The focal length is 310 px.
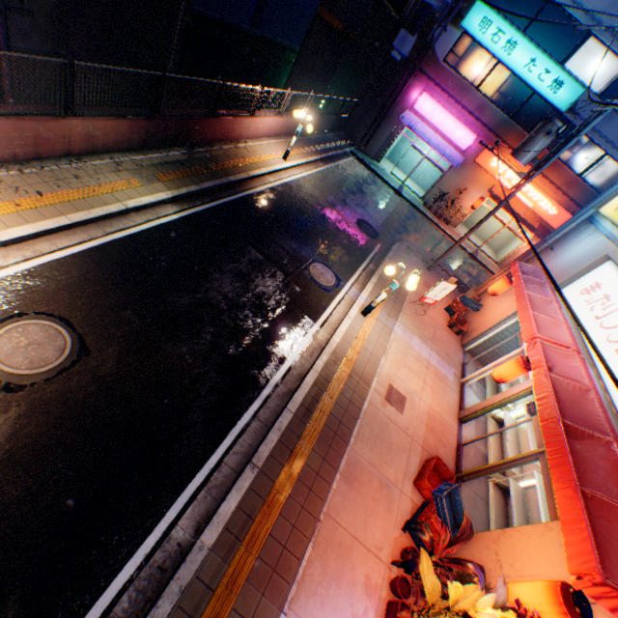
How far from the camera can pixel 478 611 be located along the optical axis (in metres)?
4.43

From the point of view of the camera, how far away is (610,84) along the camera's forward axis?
1655cm

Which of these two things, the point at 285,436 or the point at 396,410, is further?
the point at 396,410

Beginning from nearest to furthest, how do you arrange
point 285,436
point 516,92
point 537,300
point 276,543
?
point 276,543 < point 285,436 < point 537,300 < point 516,92

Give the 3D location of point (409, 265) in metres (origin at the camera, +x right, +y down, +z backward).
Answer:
(4.90, -2.13, -15.00)

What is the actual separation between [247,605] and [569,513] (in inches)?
188

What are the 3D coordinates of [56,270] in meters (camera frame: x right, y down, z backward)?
(-5.08, -0.77, -6.21)

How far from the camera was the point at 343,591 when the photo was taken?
5.23 m

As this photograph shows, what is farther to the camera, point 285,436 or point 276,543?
point 285,436

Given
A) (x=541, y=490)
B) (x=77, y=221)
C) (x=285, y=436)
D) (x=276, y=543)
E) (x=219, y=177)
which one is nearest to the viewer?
(x=276, y=543)

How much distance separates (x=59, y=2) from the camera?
775 cm

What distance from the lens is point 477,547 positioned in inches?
240

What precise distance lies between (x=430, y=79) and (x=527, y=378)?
1980 cm

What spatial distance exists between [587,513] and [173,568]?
5867 mm

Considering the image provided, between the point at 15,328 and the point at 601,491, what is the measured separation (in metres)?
9.58

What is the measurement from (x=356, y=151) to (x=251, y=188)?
1372 centimetres

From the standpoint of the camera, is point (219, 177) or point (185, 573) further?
point (219, 177)

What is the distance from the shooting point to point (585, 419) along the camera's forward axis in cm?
570

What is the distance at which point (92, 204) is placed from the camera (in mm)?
7398

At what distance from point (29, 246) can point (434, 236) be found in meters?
20.3

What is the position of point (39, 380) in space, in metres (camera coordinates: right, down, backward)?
(-4.37, 1.16, -5.00)

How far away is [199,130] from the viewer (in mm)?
11023

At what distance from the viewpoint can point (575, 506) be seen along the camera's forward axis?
4.31 meters
